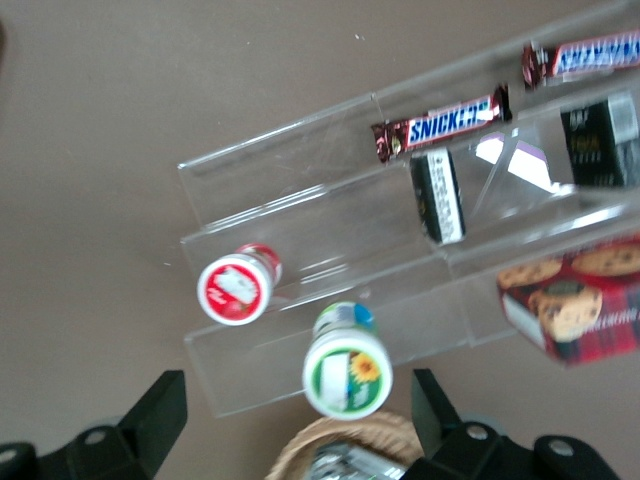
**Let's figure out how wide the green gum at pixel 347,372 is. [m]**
about 0.054 m

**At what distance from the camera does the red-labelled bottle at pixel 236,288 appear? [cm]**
about 29.7 cm

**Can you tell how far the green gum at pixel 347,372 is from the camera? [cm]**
about 23.8 cm

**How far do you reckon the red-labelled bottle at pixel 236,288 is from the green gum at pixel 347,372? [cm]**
about 11.0 cm

